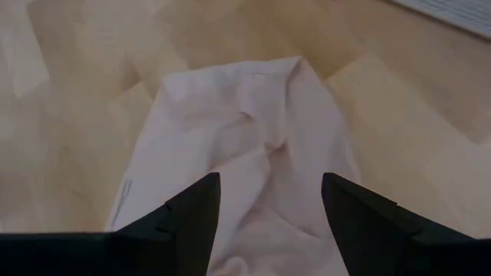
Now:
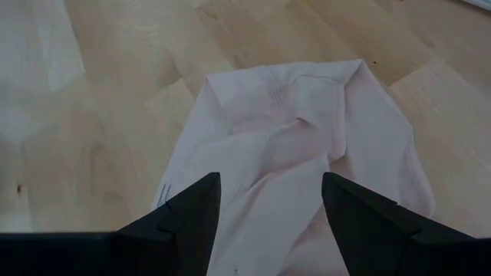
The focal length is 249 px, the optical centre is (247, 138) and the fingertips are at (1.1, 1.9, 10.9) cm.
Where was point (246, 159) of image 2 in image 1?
[196, 152]
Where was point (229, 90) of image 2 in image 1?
[182, 90]
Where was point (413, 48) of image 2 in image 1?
[348, 44]
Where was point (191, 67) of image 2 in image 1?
[149, 71]
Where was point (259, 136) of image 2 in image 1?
[208, 131]
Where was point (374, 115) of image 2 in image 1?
[311, 106]
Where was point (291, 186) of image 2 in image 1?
[236, 175]
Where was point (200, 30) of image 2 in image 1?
[158, 34]
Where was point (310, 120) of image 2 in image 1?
[252, 114]
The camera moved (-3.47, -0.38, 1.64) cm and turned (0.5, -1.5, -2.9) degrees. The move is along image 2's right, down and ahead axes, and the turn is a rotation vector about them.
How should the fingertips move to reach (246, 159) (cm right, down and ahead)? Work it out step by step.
Same point in image 1: (196, 152)
Lens distortion: small
With the camera's turn undone = (196, 152) rotated by (-0.5, 1.5, 2.9) degrees = (202, 152)
Shift in x = 202 - 246 = -44 px
Pixels from centre = 202 - 247 = -45 px
Depth = (focal length * move right - pixels from centre * move ahead) / shift = (249 * (-3.47) - (-45) * 1.64) / (-44) = (-864.03 - (-73.8)) / (-44) = -790.23 / (-44) = 18.0 cm
Right of the camera = (x - centre x) * depth / focal length = (246 - 247) * 18.0 / 249 = -0.1 cm
Down from the camera = (y - centre y) * depth / focal length = (159 - 138) * 18.0 / 249 = 1.5 cm
Offset = (right, down, depth) - fingertips = (-0.1, 1.5, 18.0) - (1.1, 1.9, 10.9) = (-1.2, -0.4, 7.1) cm
Between the fingers? no
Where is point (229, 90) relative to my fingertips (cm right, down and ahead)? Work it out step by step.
Same point in image 1: (182, 90)
Lens distortion: small
With the camera's turn undone = (182, 90) rotated by (-0.5, 1.5, 2.9) degrees = (191, 90)
Shift in x = 191 - 229 = -38 px
Pixels from centre = 191 - 247 = -56 px
Depth = (focal length * move right - pixels from centre * move ahead) / shift = (249 * (-3.47) - (-56) * 1.64) / (-38) = (-864.03 - (-91.84)) / (-38) = -772.19 / (-38) = 20.3 cm
Right of the camera = (x - centre x) * depth / focal length = (229 - 247) * 20.3 / 249 = -1.5 cm
Down from the camera = (y - centre y) * depth / focal length = (90 - 138) * 20.3 / 249 = -3.9 cm
Offset = (right, down, depth) - fingertips = (-1.5, -3.9, 20.3) - (1.1, 1.9, 10.9) = (-2.6, -5.8, 9.4) cm
Between the fingers? no
